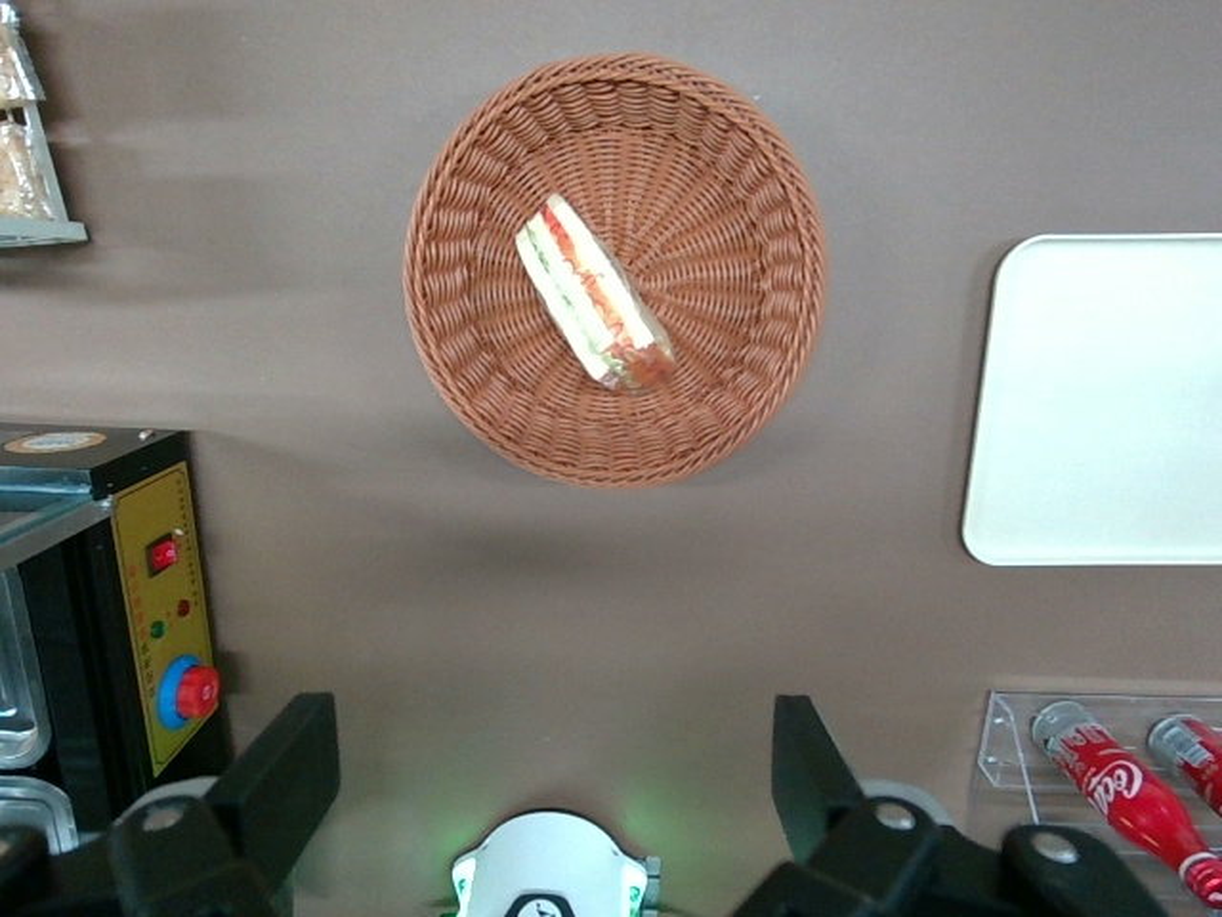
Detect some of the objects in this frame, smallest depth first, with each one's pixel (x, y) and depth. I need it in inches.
wrapped sandwich: [617, 341]; 17.9 in
black and yellow oven: [111, 694]; 20.8 in
round wicker basket: [703, 201]; 20.9 in
red soda bottle: [1116, 782]; 23.1 in
white rectangular tray: [1098, 430]; 23.3 in

